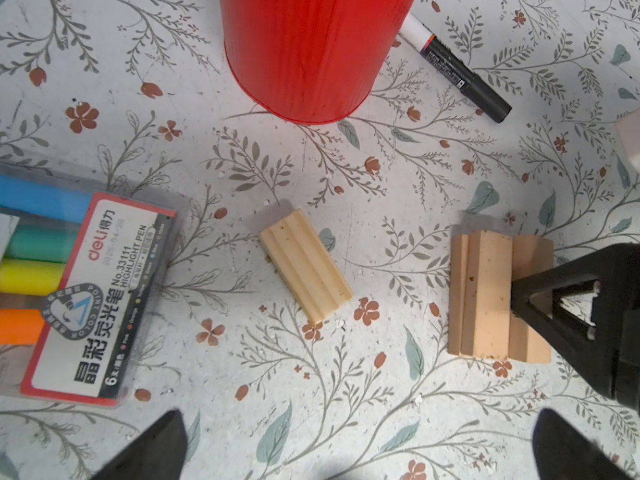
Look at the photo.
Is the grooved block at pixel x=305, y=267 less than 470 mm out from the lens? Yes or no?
yes

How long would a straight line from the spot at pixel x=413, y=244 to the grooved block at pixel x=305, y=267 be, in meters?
0.080 m

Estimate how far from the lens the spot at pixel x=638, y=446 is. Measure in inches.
9.6 in

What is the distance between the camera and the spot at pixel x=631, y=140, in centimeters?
16.0 cm

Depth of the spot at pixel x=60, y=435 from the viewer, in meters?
0.191 m

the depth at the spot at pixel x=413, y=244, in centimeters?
23.9 cm

